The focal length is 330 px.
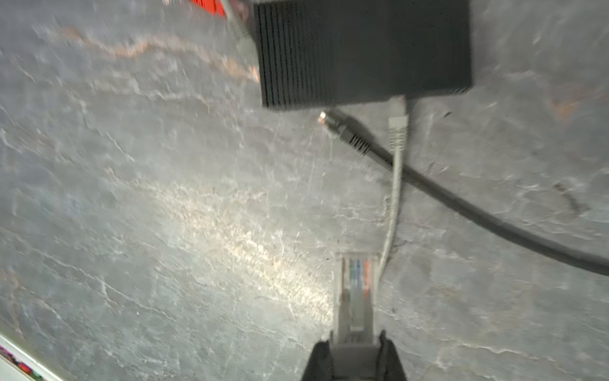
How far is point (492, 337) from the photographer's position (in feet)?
0.78

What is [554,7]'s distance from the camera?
0.20 m

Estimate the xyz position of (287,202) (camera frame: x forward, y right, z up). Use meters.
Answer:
(0.262, -0.011, -0.008)

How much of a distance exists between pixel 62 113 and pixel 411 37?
285 millimetres

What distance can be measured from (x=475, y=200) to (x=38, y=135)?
35.7cm

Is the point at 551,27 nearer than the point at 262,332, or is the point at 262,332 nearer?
the point at 551,27

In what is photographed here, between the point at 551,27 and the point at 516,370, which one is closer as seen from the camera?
the point at 551,27

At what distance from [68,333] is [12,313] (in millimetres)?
57

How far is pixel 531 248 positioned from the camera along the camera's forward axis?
22.2cm

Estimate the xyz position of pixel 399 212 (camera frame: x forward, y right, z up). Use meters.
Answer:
(0.242, 0.073, -0.015)

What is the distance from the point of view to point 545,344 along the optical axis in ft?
0.75

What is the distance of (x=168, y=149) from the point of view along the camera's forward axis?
280 mm

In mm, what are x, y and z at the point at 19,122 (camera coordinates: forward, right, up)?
(310, -234, 55)

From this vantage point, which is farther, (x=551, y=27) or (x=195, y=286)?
(x=195, y=286)

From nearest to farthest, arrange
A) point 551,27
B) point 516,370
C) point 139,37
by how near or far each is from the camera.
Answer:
point 551,27, point 516,370, point 139,37

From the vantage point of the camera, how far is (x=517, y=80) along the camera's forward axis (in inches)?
8.21

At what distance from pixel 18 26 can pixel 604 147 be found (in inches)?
18.02

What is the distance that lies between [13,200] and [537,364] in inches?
17.57

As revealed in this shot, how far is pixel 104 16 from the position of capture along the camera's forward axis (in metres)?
0.28

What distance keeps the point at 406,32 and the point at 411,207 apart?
0.11 metres

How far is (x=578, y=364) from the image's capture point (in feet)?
0.74

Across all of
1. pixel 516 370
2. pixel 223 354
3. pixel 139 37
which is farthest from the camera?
pixel 223 354

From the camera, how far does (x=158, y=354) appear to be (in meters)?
0.31
